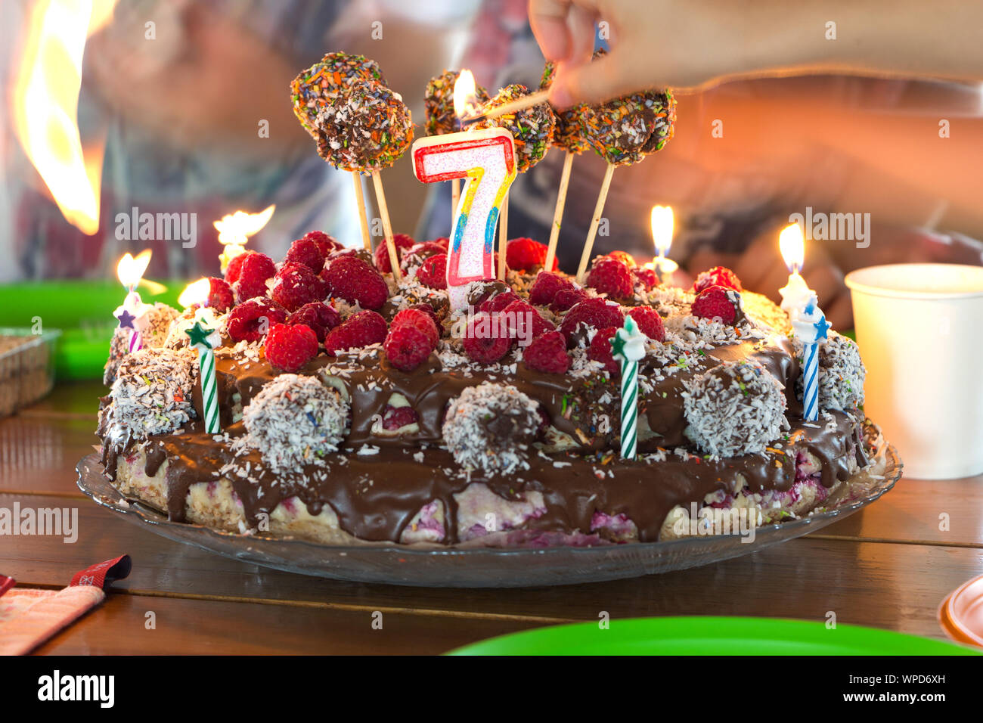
Query: how wide would u say the number 7 candle at column 475, row 197 is
Answer in inches.
Result: Around 1.4 inches.
Query: What's the span of the glass cake plate at column 490, row 561 along its longest direction (inches)?
Result: Around 11.7 inches.
Query: How much length does the birthday cake at column 475, row 366 have (inches)?
Result: Around 11.6 inches.
Query: Order the wooden skewer at column 595, row 223 and the birthday cake at column 475, row 366 by distance to the camera: which is closest?
Result: The birthday cake.
